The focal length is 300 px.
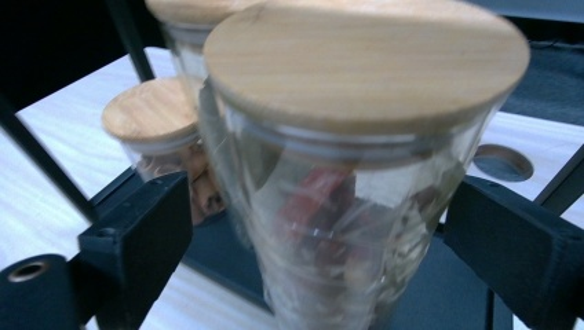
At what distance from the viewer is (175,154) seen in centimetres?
17.4

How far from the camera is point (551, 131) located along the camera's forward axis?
295 millimetres

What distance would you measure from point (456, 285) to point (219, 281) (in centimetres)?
14.7

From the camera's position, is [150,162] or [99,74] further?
[99,74]

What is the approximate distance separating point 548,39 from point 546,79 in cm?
40.0

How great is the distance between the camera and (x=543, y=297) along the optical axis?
0.200 feet

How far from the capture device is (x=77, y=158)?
31.2 cm

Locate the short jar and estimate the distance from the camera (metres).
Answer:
[154,135], 0.158 metres

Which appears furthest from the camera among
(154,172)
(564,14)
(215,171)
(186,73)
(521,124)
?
(564,14)

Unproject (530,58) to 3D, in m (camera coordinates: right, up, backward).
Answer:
(1.322, 0.587, -1.640)

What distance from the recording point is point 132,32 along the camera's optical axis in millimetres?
224

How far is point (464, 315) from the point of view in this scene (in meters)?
0.166

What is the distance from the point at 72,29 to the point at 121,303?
1.301 metres

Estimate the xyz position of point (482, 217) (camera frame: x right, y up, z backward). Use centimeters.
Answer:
(5.0, -1.4, -7.7)

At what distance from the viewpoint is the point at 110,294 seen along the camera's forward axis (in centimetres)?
6.2

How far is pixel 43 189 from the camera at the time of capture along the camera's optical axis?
284 mm

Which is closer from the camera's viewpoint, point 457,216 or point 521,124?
point 457,216

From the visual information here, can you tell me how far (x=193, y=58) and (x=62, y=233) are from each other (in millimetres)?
228
